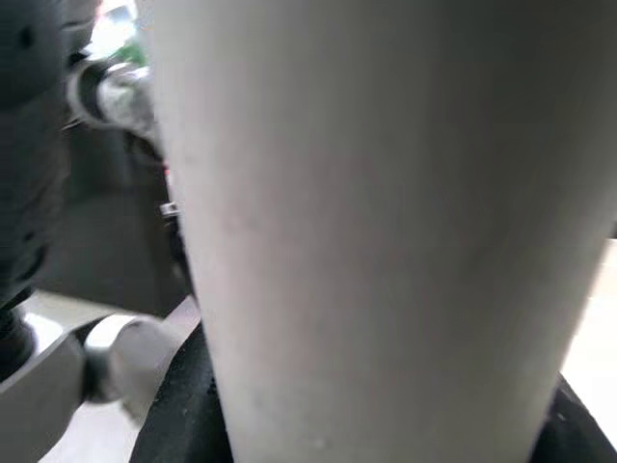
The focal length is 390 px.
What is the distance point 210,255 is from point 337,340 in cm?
2.1

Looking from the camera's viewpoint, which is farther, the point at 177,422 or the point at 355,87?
the point at 177,422

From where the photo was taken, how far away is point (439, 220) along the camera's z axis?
0.044 m

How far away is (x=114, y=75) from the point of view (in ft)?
1.043

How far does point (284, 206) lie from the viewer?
1.84 inches

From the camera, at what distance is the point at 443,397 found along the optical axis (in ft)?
0.177

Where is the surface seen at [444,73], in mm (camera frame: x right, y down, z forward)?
(14, -16, 39)

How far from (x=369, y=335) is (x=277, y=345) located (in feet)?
0.043

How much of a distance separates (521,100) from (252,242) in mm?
34

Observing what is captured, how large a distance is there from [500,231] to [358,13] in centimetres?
2.9

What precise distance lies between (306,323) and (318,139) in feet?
0.079

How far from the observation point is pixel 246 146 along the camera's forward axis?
0.046m

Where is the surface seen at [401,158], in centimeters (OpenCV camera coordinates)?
(1.0, -0.8, 4.2)

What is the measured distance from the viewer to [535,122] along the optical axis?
41 mm

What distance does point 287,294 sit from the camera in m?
0.051

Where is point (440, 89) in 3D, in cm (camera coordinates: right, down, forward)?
(1.3, -1.4, 4.0)

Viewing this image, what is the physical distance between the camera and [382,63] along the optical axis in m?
0.039

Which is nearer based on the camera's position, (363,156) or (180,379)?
(363,156)

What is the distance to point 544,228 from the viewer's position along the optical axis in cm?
4.6
